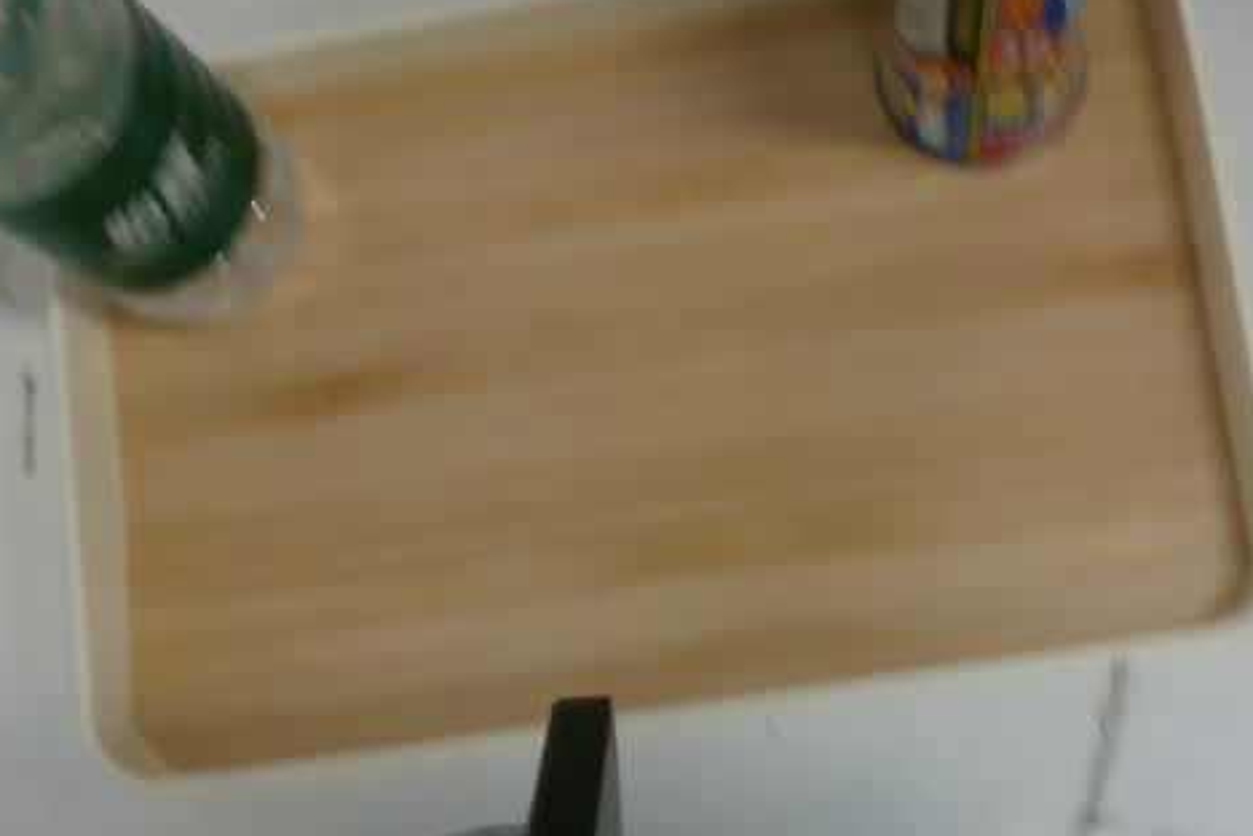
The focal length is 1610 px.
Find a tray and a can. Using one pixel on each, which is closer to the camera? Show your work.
Tray: at (651, 411), depth: about 42.0 cm
Can: at (994, 22), depth: about 35.5 cm
Depths: 35.5 < 42.0
Closer: can
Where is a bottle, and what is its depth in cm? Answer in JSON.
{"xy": [76, 116], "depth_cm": 33.1}
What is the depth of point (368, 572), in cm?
42.4
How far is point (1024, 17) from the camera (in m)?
0.35
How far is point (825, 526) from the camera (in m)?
0.41
